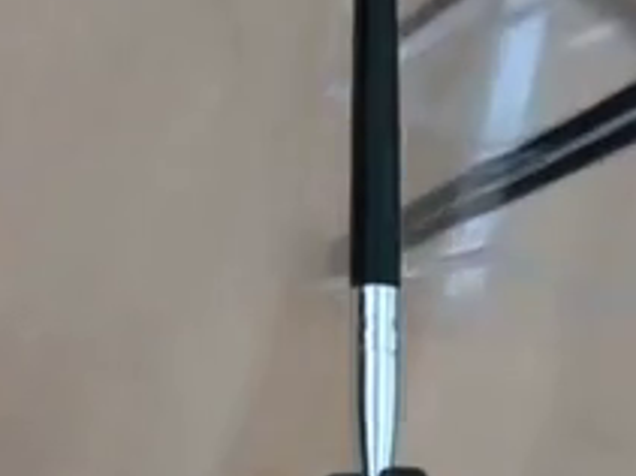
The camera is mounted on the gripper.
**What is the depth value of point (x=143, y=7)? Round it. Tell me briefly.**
I'd estimate 27 cm.

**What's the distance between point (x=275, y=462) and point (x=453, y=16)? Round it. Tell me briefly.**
Roughly 15 cm in a straight line.

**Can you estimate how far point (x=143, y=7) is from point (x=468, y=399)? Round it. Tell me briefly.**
15 cm or so.

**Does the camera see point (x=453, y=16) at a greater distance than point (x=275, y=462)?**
Yep.

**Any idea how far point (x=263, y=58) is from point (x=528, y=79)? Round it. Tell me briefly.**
Approximately 9 cm.

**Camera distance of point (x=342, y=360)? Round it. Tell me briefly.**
Looks like 28 cm.

